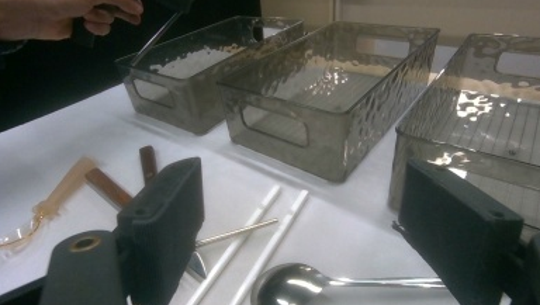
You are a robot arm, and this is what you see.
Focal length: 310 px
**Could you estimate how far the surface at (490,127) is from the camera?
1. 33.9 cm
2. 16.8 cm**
1

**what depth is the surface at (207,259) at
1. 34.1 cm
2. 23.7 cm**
2

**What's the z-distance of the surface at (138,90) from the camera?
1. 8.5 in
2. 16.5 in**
2

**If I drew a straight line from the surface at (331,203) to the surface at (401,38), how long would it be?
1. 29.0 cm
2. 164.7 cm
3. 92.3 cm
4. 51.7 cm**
1

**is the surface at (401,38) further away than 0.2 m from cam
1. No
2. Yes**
2

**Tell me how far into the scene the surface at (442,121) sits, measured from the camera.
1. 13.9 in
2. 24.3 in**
1

